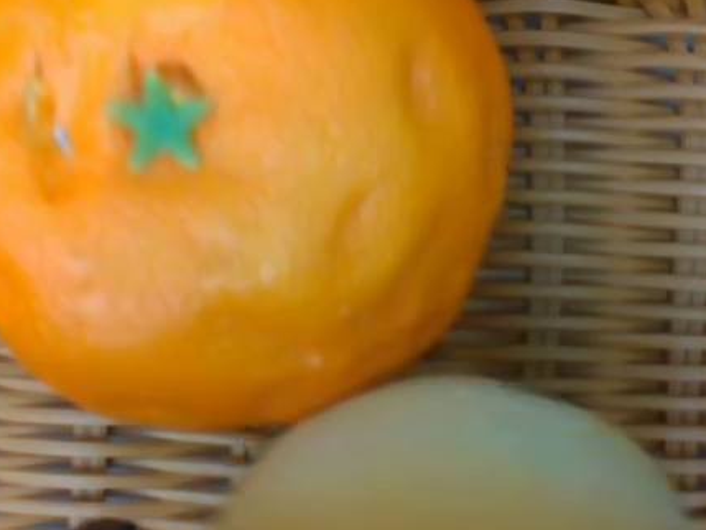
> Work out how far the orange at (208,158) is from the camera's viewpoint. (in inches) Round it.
4 inches
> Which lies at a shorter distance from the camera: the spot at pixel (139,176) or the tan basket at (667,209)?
The spot at pixel (139,176)
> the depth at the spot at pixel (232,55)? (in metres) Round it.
0.11 metres
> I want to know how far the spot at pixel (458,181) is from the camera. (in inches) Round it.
4 inches
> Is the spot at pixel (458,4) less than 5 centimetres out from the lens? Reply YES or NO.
NO
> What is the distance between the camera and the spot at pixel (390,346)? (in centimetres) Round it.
12 centimetres
